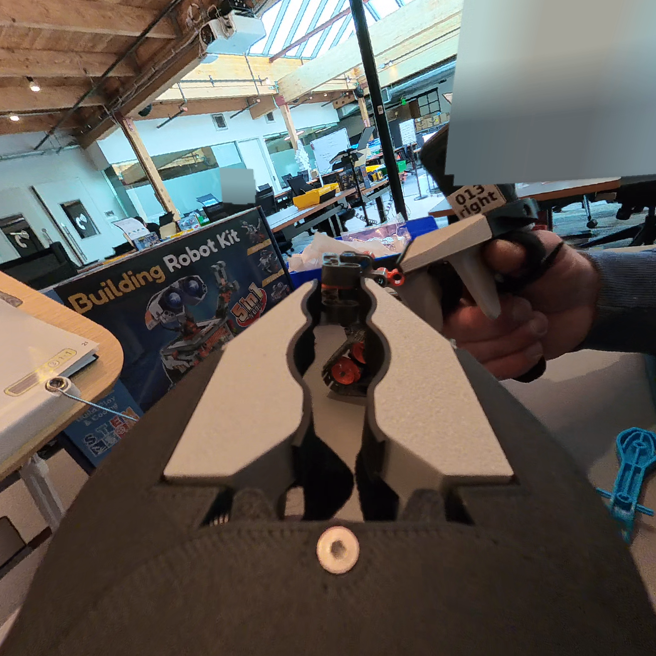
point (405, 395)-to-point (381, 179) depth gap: 3.682 m
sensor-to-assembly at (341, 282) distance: 0.139 m
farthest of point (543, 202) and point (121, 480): Point (543, 202)
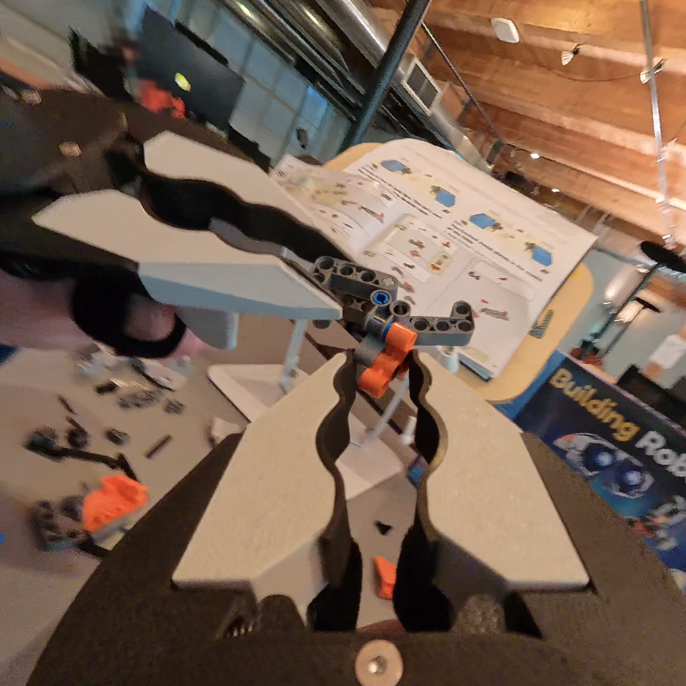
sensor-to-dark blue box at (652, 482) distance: 0.297 m
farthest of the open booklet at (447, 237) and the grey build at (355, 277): The open booklet
